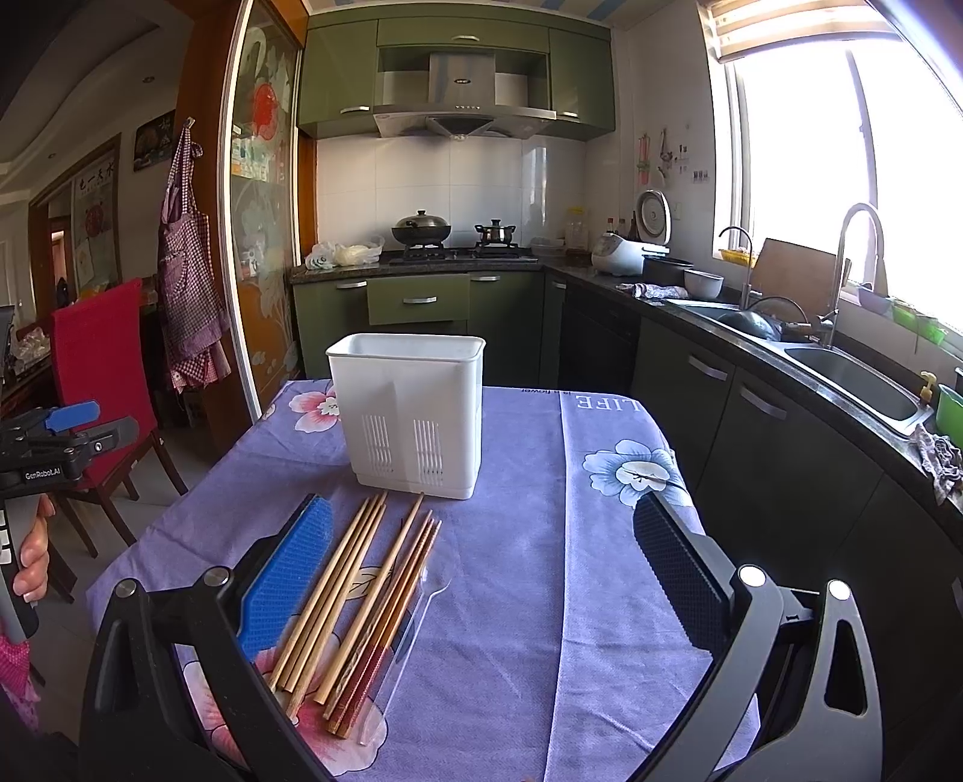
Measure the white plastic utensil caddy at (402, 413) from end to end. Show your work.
Physical size ≈ 16.0 cm
Endpoints: (400, 490), (406, 334)
Size in the image = sqrt((406 - 400)^2 + (490 - 334)^2) = 156 px
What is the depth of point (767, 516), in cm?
53.2
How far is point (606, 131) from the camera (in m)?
1.648
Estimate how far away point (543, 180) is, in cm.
205.2
